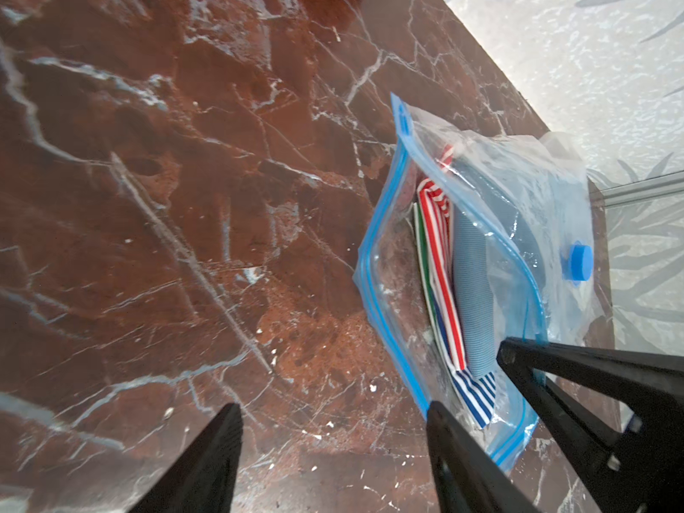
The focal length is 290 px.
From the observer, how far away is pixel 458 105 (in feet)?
1.133

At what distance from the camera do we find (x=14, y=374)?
11.4cm

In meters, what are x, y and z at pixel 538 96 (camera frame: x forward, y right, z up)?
(0.496, 0.331, 0.252)

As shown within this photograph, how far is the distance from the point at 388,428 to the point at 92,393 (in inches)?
7.60

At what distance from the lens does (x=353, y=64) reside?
25.0 cm

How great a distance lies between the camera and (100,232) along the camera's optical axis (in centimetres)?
13.6

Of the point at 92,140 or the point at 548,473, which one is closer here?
the point at 92,140

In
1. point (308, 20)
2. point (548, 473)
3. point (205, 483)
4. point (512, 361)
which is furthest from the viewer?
point (548, 473)

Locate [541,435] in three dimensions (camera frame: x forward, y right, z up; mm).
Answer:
(371, 250, -211)

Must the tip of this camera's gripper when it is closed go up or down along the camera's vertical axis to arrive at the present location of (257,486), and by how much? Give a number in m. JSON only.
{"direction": "down", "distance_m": 0.075}

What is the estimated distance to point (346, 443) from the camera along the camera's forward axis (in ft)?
0.667

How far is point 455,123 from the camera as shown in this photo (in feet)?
1.107

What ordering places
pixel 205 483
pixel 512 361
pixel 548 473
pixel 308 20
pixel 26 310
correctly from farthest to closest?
pixel 548 473 → pixel 308 20 → pixel 512 361 → pixel 26 310 → pixel 205 483

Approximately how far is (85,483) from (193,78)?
0.662 ft

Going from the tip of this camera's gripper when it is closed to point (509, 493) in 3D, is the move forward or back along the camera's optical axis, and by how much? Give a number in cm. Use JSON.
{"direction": "back", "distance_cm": 3.3}

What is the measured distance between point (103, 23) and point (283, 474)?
25.8 cm

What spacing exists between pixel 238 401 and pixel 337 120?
20.2 centimetres

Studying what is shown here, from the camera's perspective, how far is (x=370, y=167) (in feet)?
0.815

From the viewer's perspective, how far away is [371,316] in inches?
9.06

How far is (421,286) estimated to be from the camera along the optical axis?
27.0cm

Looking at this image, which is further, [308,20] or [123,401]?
[308,20]

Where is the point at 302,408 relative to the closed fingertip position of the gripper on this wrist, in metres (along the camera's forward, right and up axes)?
(0.091, -0.023, -0.043)

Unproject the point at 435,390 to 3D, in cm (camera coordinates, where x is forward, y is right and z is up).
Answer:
(26.4, 8.4, -11.3)

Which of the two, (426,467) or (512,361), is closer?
(512,361)

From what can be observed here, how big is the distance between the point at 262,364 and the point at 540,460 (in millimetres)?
385

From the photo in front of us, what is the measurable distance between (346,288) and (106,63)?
0.188 meters

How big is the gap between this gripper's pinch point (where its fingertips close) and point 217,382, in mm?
94
